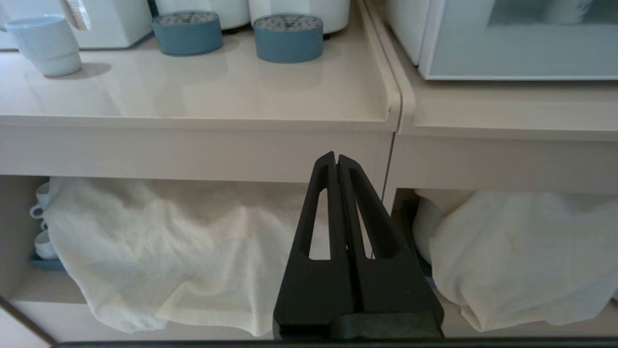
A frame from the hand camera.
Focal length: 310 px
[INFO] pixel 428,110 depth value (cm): 38.9
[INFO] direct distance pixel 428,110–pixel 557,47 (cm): 19.0
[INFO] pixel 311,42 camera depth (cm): 51.4
